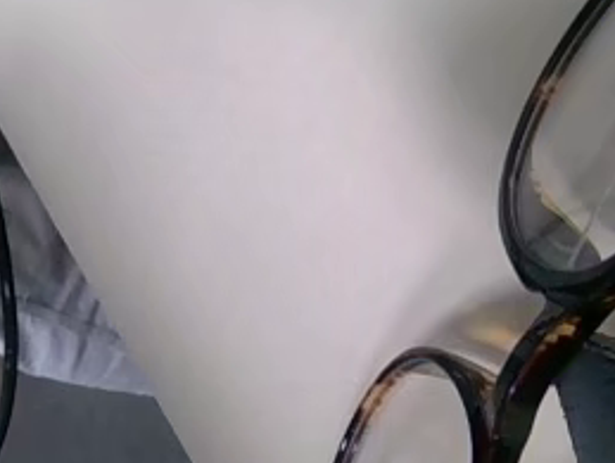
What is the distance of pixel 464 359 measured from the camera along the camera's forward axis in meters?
0.148

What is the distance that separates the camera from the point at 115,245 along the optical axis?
234 millimetres

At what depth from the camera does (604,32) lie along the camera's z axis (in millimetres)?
140

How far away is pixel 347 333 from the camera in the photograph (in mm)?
170

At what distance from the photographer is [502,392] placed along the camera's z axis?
110mm

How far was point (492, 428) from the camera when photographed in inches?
4.36

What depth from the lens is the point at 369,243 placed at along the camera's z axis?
6.64 inches

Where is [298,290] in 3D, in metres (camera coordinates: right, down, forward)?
(-0.002, 0.011, 0.182)

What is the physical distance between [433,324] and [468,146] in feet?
0.094

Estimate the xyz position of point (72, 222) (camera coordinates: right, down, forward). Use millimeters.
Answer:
(-64, -3, 250)

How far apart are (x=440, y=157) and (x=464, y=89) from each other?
0.037ft

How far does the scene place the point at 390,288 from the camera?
0.536 feet

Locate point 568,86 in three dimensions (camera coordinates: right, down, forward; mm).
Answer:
(36, -20, 143)

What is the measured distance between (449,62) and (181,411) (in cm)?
9.5

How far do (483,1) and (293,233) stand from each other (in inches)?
2.15

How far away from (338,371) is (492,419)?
0.202 feet

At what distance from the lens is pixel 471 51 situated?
0.157 meters
